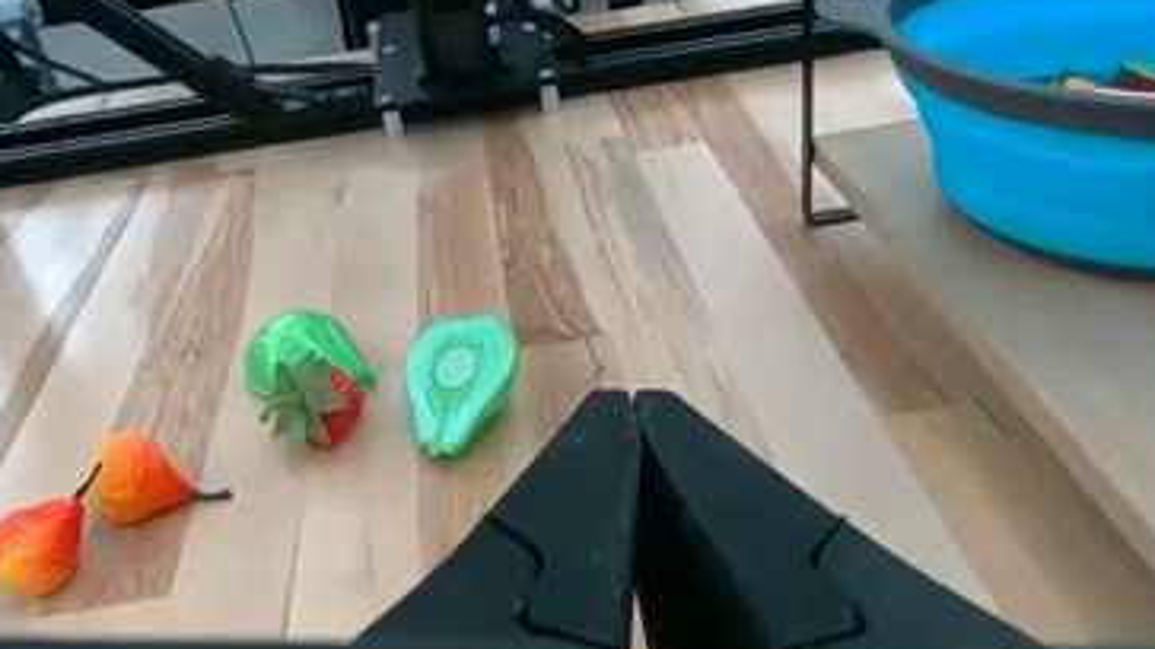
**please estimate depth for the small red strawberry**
405 mm

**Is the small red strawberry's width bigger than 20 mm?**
yes

